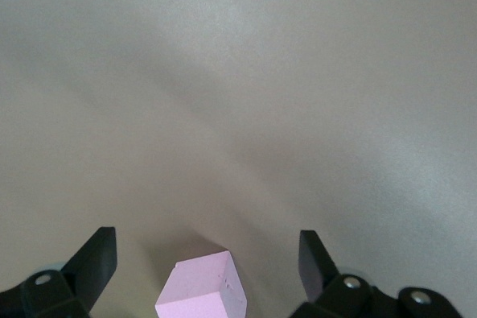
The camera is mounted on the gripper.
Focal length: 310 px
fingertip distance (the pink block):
131 mm
